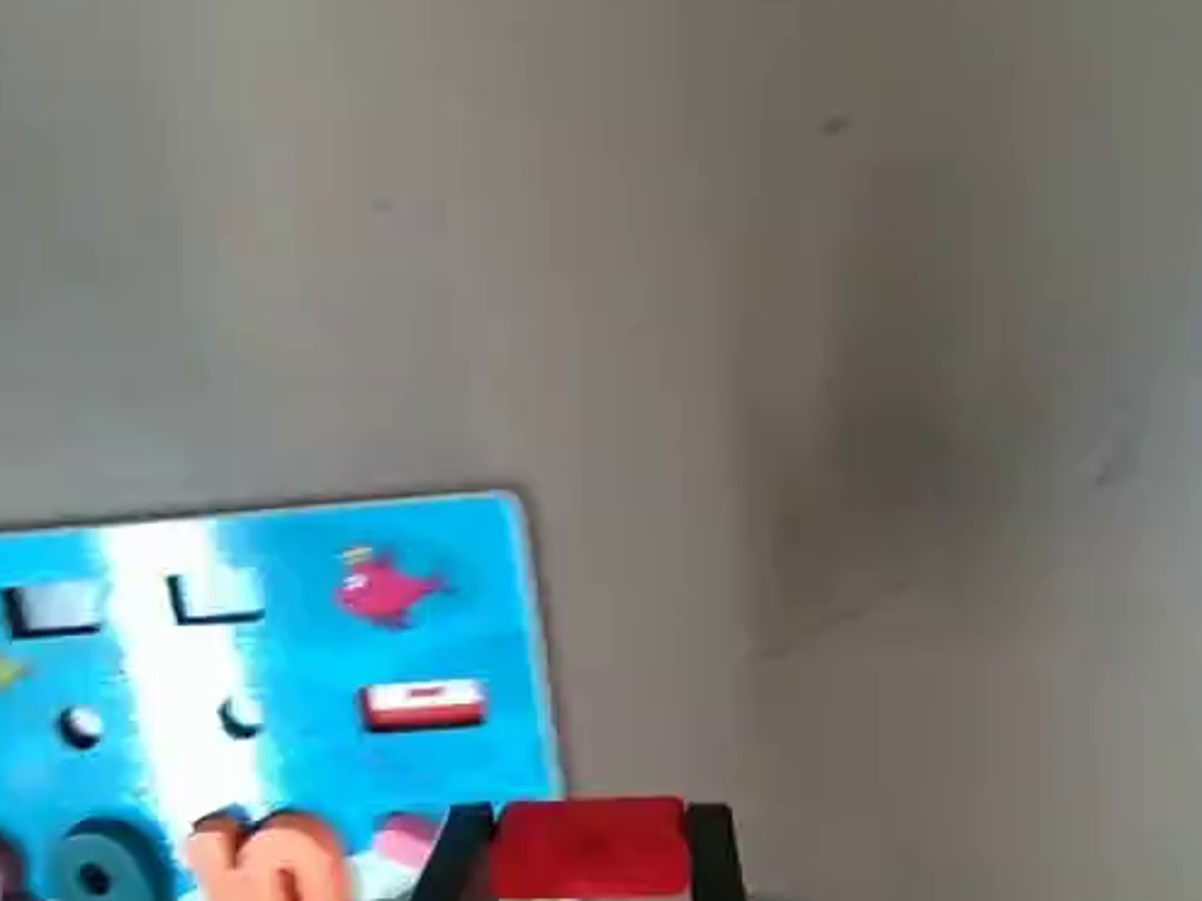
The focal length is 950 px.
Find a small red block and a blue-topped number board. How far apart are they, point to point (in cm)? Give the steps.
Small red block: pixel (609, 848), depth ≈ 14.8 cm
Blue-topped number board: pixel (171, 729), depth ≈ 24.4 cm
Offset in the image plane ≈ 11.8 cm
Depth offset = 24.4 - 14.8 = 9.6 cm
Distance = √(offset in the image plane² + depth offset²) = √(11.8² + 9.6²) = 15.2 cm
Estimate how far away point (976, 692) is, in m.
0.232
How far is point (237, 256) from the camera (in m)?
0.219
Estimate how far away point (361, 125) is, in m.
0.210
